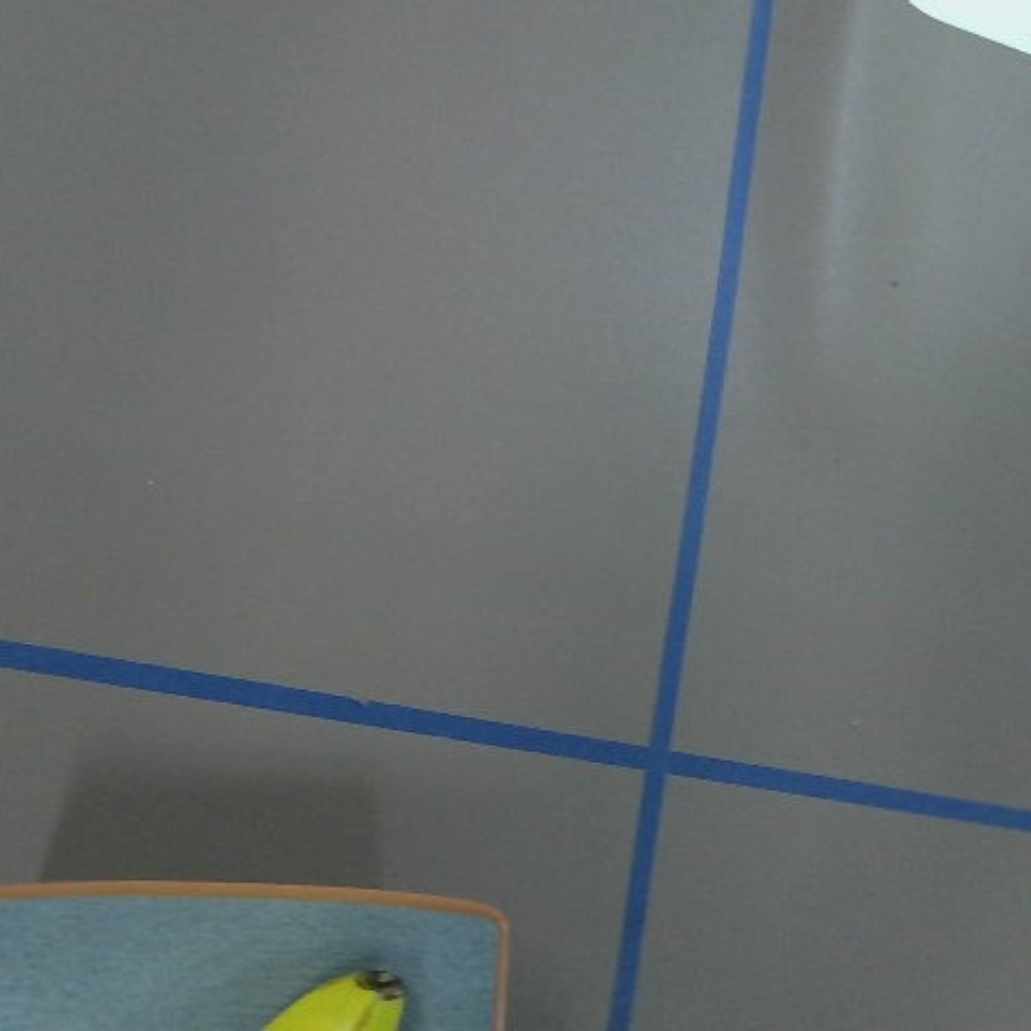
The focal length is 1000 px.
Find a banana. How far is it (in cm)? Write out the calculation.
Location: (366, 999)
Edge pixels: (295, 1000), (404, 1000)
Span in the image = 404 − 295 = 109 px
Physical span ≈ 3.7 cm
Distance from the camera = focal length × physical span / span in the image = 1000 × 3.7 / 109 = 33.9 cm
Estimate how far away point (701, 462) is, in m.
0.462
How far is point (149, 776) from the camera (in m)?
0.387
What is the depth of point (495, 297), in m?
0.446
